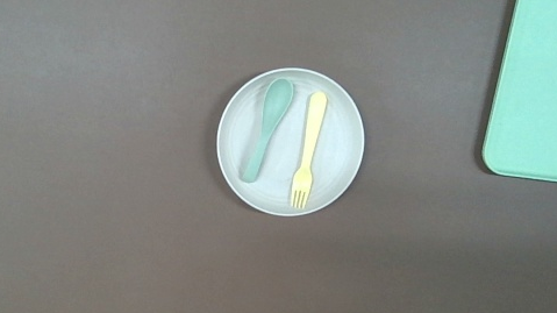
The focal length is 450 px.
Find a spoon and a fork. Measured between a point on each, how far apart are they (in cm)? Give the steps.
Spoon: pixel (278, 98), depth: about 60.7 cm
Fork: pixel (316, 105), depth: about 61.4 cm
Gap across the image: about 5.4 cm
Depth gap = 61.4 - 60.7 = 0.7 cm
Distance = sqrt(gap across the image^2 + depth gap^2) = sqrt(5.4^2 + 0.7^2) = 5.4 cm
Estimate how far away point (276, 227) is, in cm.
65.2
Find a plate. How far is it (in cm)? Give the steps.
Pixel: (340, 146)
Edges: (216, 141), (363, 141)
Apparent size = 363 - 216 = 147 px
Actual size: about 20.1 cm
Depth = focal length * actual size / apparent size = 450 * 20.1 / 147 = 61.5 cm
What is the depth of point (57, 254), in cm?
65.6
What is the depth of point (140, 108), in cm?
62.0
